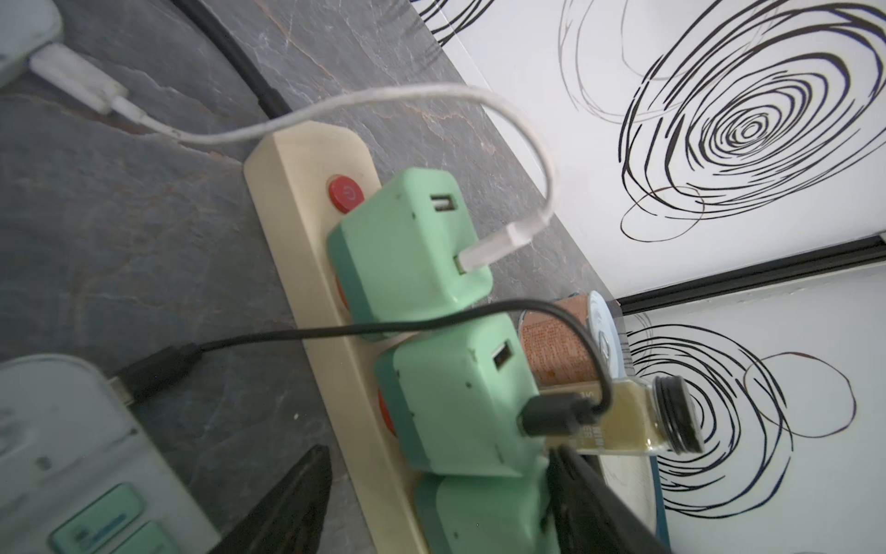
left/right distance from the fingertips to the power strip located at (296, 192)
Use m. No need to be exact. left 0.05 m
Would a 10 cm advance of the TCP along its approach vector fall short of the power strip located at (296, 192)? nope
